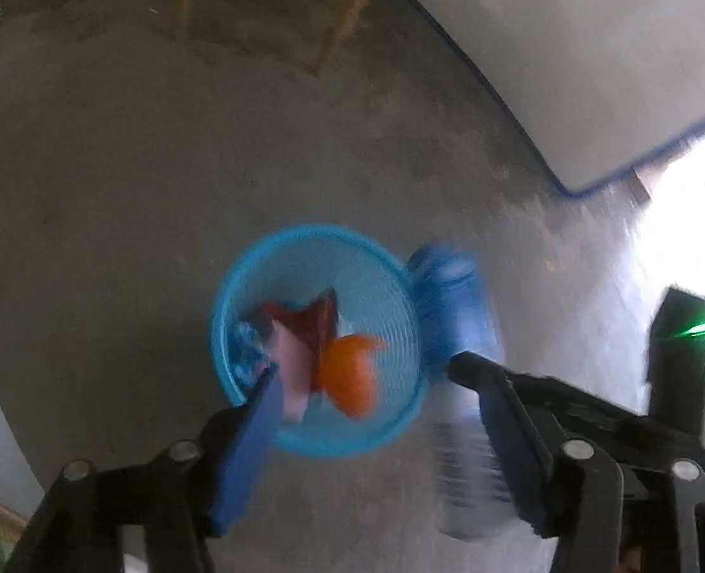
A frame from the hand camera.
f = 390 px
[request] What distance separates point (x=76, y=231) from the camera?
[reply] 508 mm
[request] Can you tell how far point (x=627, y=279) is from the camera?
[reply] 1073 mm
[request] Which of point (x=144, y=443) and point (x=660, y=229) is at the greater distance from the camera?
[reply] point (x=660, y=229)
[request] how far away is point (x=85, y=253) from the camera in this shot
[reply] 507 mm
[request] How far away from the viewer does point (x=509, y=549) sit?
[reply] 632 mm
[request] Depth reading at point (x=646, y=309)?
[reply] 1081 mm
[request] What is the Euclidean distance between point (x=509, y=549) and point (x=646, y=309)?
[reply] 958 mm
